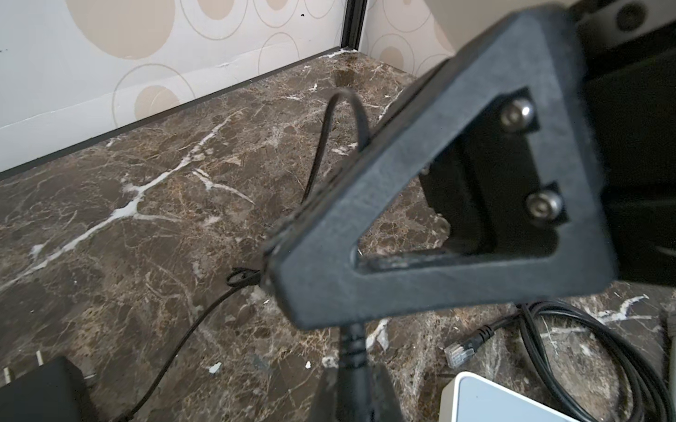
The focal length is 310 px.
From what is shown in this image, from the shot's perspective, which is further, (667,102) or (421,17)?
(421,17)

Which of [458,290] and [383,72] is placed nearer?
[458,290]

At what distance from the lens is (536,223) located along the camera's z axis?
7.6cm

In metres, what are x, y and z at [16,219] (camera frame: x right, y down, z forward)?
(-0.240, 0.006, 0.247)

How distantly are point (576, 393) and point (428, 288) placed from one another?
242mm

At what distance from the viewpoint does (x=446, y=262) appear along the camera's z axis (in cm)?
7.3

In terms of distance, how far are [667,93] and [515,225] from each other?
0.04m

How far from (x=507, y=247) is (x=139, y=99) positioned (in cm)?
42.6

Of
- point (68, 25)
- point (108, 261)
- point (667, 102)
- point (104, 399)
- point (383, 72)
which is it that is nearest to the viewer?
point (667, 102)

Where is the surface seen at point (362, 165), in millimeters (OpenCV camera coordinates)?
(5, -9, 67)

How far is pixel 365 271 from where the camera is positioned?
0.07 meters

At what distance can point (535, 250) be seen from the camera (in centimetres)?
7.7

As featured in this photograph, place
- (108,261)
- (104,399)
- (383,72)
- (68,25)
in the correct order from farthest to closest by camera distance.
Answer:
(383,72)
(68,25)
(108,261)
(104,399)

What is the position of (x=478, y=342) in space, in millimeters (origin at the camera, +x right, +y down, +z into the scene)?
(104, 90, 227)

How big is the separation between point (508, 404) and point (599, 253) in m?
0.16

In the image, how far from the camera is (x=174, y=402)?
184 millimetres

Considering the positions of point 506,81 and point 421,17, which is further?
point 421,17

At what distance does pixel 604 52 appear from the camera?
0.07 meters

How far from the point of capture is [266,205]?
0.970 feet

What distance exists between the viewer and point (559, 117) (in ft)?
0.23

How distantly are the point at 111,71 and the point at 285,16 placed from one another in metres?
0.28

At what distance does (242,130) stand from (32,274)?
0.22 metres

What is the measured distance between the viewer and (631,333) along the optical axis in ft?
0.86
